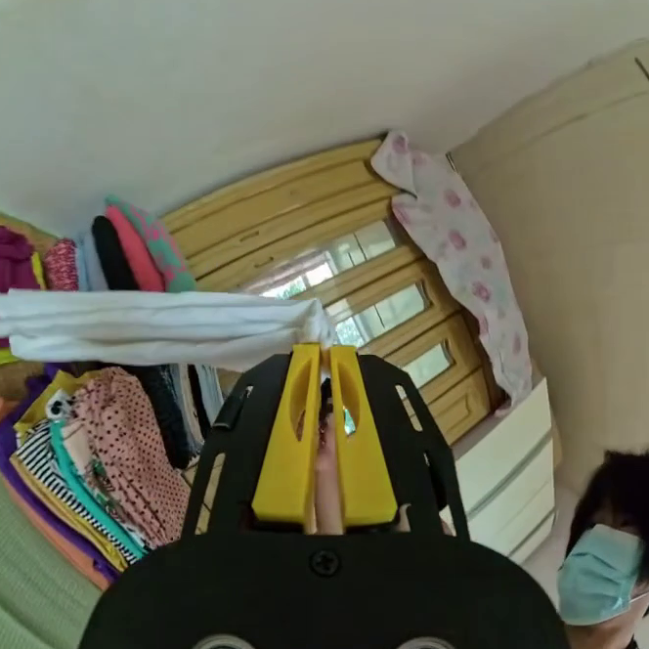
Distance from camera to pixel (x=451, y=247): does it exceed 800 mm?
yes
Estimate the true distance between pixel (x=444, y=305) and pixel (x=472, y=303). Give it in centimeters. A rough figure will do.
Best guess: 19 cm.
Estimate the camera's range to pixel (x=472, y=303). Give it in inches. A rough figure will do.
Roughly 55 in.
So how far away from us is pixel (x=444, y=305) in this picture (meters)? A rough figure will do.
Pixel (x=444, y=305) sits about 1.57 m away.
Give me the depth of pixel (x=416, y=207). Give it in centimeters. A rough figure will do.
I'd estimate 149 cm.
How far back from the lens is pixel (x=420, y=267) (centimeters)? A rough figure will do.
It's roughly 154 cm from the lens.
